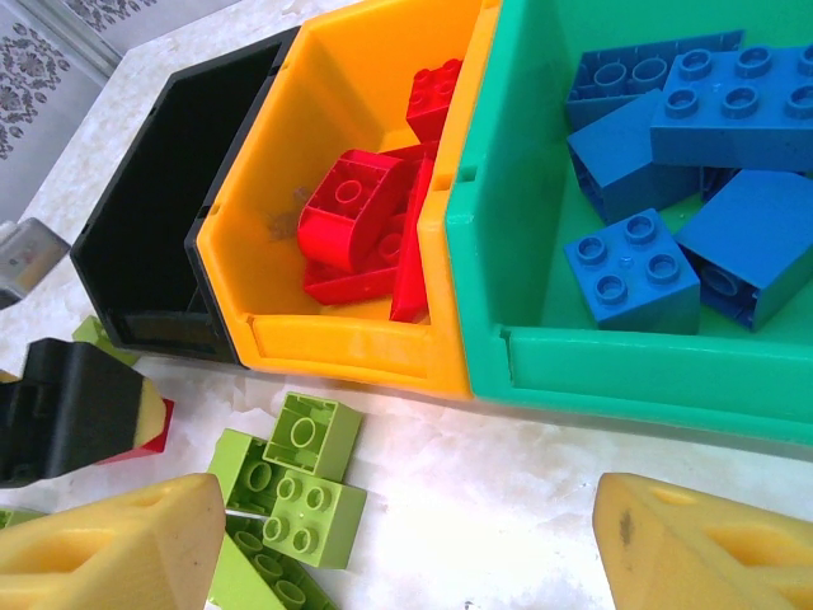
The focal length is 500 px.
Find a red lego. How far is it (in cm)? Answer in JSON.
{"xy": [433, 85], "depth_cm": 25.0}
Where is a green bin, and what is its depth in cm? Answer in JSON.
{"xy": [729, 380], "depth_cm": 13.2}
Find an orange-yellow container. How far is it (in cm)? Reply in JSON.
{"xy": [337, 98], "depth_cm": 27.5}
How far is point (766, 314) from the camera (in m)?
0.158
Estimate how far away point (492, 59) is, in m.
0.176
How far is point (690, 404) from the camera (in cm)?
14.0
